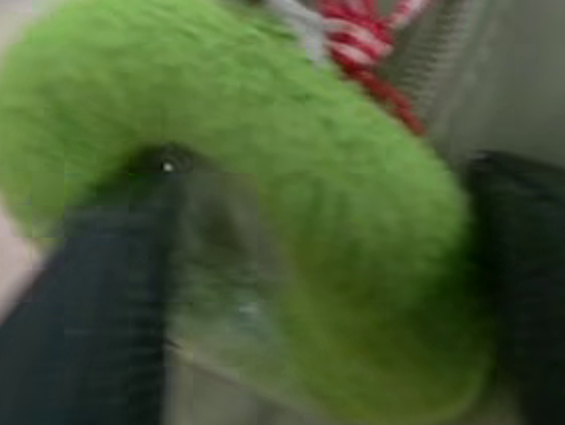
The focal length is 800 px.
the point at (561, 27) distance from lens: 10 cm
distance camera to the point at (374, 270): 9 cm
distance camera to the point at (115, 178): 10 cm
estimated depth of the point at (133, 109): 10 cm
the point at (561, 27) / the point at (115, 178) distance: 6 cm
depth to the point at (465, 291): 10 cm
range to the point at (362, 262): 9 cm
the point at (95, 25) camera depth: 10 cm
